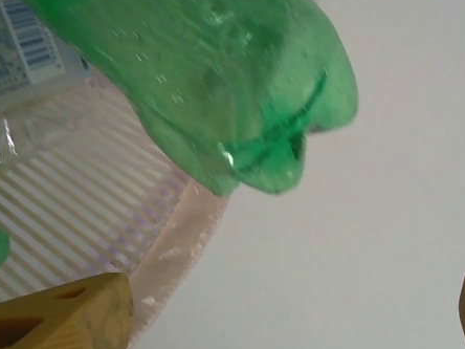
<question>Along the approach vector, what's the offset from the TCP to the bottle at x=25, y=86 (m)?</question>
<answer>It's 0.070 meters.</answer>
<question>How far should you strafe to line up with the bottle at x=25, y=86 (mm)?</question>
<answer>Should be 97 millimeters left.</answer>
